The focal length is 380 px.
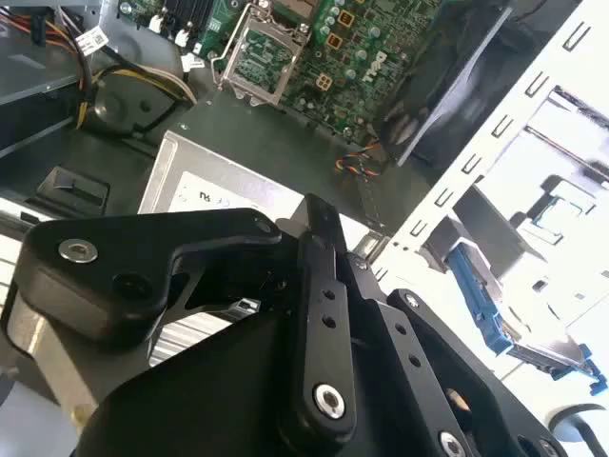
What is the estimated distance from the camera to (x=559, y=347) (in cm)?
30.9

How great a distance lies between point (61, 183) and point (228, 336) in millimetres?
198

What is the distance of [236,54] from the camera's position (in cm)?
29.5

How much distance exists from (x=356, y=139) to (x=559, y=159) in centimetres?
20.0

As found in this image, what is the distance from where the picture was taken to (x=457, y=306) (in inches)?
18.60

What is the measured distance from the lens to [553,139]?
0.350 metres

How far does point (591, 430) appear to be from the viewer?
1.946 metres

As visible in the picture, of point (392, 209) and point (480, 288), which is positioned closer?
point (392, 209)

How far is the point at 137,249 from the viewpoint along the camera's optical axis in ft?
0.258

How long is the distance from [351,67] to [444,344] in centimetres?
27.2

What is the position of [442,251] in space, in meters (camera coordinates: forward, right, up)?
(0.384, 0.141, -0.025)

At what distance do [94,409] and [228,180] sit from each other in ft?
0.560

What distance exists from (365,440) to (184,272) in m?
0.053

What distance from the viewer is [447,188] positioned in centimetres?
19.9

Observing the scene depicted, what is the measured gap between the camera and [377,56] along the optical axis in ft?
1.019

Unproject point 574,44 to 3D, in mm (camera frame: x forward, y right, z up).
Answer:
(163, 118, 80)

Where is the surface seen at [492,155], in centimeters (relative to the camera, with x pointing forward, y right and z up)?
(18.9, 9.5, 3.7)

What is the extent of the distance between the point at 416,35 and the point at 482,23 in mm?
128

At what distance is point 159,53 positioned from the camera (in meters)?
0.320

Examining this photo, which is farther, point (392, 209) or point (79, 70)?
point (79, 70)

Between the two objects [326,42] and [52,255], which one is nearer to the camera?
[52,255]

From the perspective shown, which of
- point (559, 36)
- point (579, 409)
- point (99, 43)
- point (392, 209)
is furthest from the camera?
point (579, 409)

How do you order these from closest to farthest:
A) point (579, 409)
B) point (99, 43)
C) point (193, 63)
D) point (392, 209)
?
1. point (392, 209)
2. point (99, 43)
3. point (193, 63)
4. point (579, 409)
